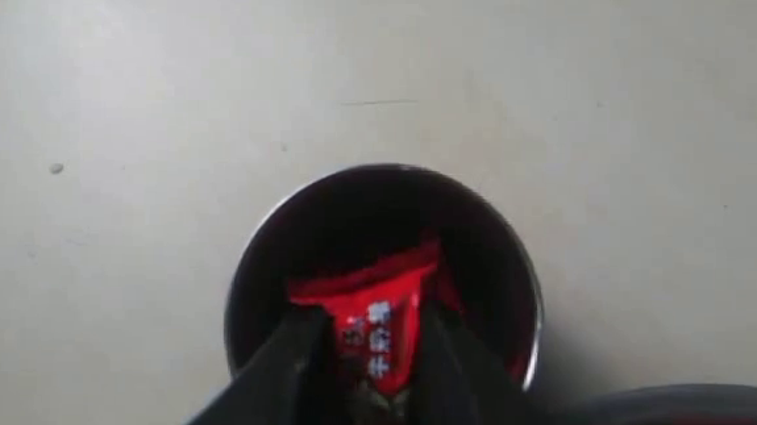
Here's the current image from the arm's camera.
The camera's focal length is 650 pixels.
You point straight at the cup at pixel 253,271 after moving twenty-seven millimetres left and one millimetre up.
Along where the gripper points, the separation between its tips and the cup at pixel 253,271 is twenty-nine millimetres.
